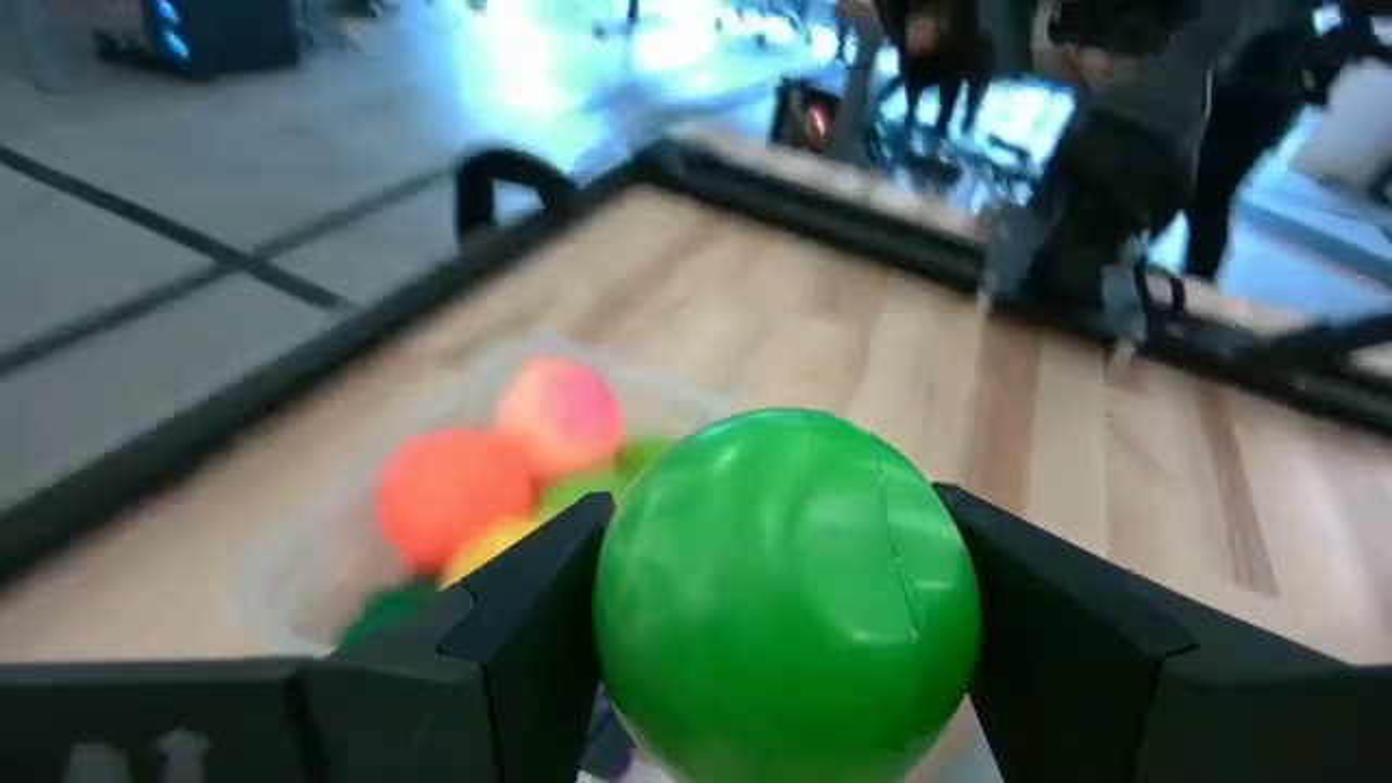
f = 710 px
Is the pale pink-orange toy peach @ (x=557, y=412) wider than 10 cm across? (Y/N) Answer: N
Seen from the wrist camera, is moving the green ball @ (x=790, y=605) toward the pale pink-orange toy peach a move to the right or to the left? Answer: left
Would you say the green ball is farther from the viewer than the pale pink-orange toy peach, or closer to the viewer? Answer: closer
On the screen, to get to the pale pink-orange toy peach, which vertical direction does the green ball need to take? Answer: up
